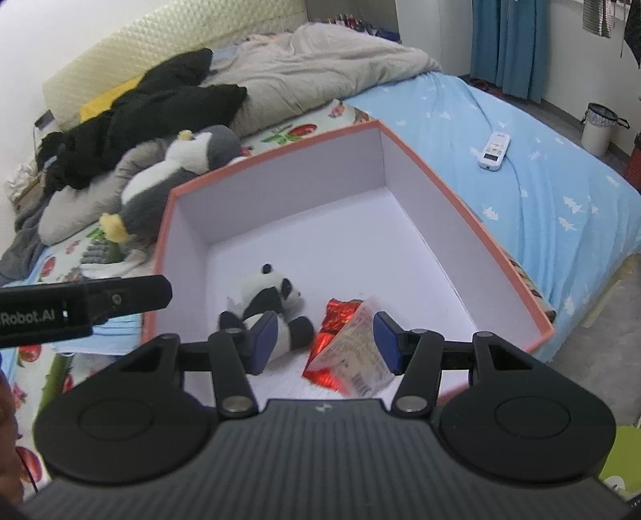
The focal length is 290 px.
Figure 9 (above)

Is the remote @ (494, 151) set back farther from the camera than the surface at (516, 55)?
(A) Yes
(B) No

B

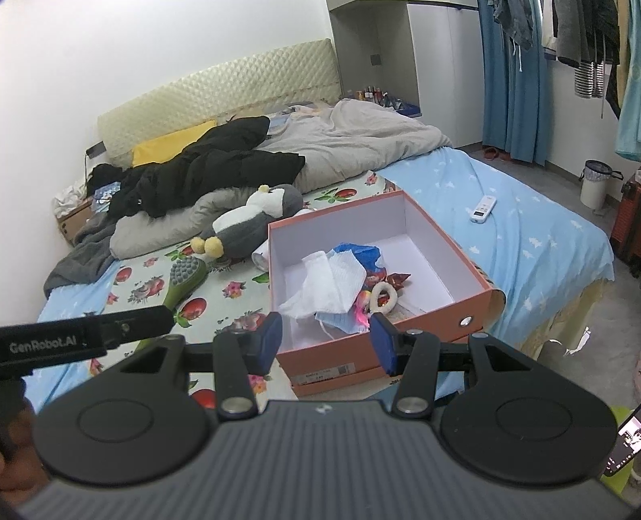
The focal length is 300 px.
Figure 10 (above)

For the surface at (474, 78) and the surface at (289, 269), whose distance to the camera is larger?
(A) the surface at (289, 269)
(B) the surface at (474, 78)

B

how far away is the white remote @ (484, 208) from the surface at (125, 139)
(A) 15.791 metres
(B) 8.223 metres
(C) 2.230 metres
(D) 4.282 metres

C

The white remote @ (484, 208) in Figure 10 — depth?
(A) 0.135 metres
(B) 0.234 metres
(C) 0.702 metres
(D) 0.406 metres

C

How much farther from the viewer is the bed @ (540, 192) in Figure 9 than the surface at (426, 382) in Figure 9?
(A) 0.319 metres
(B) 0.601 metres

A

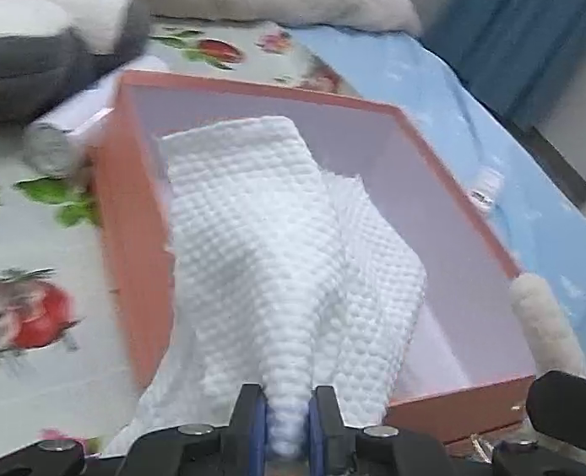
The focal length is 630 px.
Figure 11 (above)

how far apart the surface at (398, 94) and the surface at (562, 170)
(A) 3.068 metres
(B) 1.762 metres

B

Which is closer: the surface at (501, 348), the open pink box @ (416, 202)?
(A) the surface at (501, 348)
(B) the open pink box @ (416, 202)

A

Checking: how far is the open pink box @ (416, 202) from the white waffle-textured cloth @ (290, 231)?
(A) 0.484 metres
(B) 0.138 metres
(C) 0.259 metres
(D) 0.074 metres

A

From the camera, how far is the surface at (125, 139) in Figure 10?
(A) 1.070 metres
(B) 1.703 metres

B

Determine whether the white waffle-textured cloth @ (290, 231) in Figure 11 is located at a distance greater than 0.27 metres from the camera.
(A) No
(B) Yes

A

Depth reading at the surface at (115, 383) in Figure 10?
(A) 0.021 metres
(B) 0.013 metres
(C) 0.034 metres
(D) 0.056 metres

D

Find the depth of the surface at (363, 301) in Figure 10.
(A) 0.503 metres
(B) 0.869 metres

A

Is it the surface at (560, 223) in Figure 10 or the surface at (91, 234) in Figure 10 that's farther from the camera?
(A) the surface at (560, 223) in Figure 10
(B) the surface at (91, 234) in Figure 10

B

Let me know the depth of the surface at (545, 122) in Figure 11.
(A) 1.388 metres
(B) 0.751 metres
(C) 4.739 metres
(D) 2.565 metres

D

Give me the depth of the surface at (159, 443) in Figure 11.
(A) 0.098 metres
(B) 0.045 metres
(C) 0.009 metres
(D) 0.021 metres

A

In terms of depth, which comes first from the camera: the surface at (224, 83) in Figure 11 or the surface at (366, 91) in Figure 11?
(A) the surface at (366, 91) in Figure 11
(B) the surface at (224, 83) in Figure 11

B

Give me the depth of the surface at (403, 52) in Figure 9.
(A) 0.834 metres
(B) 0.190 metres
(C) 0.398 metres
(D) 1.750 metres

A

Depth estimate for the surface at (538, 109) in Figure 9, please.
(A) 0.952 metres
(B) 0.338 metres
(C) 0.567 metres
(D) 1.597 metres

D

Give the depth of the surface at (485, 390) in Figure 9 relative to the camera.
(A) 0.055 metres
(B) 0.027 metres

A

